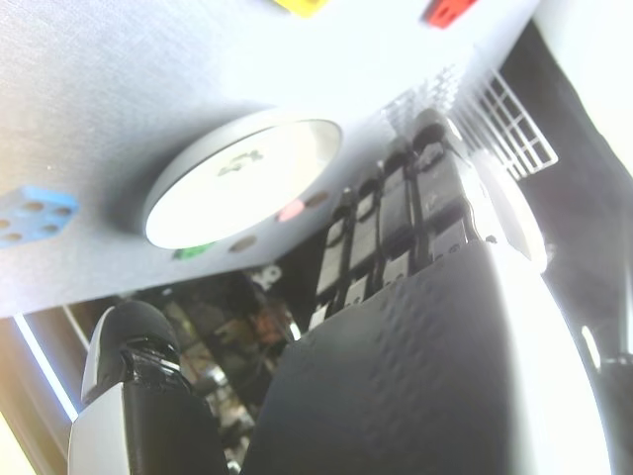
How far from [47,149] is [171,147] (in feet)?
0.222

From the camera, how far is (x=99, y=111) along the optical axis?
15.4 centimetres

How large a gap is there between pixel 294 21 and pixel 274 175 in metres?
0.154

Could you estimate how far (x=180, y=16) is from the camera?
13.7 centimetres

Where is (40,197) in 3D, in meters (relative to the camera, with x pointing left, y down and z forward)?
(0.162, -0.030, 0.174)

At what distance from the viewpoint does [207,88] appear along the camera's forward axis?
18.4 cm

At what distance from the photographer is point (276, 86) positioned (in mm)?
221

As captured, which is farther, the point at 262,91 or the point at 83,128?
the point at 262,91

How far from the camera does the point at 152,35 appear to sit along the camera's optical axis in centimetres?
13.7

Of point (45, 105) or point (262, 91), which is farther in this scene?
point (262, 91)

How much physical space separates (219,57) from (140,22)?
45 mm

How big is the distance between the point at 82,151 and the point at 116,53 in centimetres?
6.2

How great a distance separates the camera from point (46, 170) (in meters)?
0.166

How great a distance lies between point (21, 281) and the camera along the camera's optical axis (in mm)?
245

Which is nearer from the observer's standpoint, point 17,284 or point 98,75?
point 98,75

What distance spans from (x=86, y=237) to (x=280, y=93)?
182 mm

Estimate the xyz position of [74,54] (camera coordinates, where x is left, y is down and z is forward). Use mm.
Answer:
(103, -77, 124)

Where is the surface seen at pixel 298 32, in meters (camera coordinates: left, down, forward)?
(0.023, -0.127, 0.187)

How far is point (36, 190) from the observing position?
0.171 metres

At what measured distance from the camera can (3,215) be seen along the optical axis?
16.5cm
